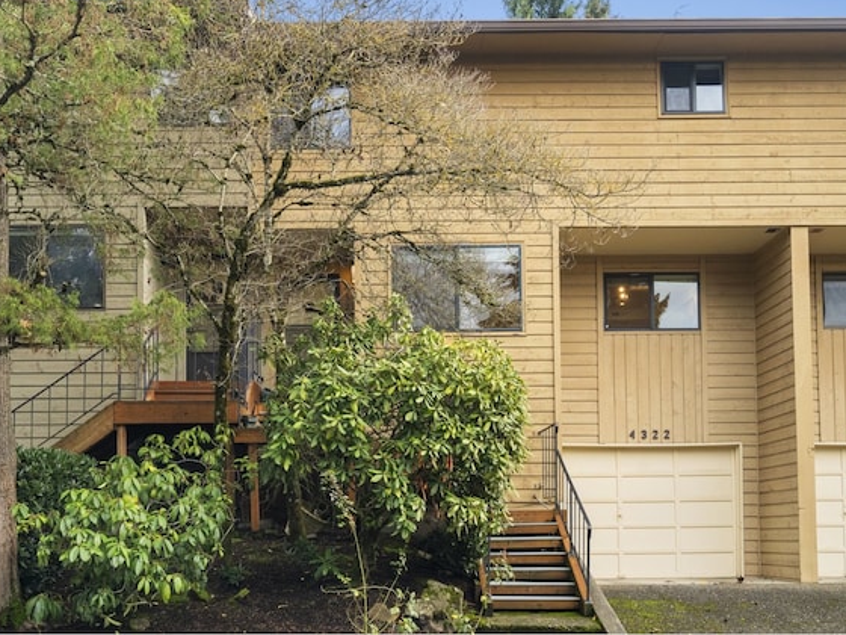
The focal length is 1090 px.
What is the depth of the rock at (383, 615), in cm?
988.3
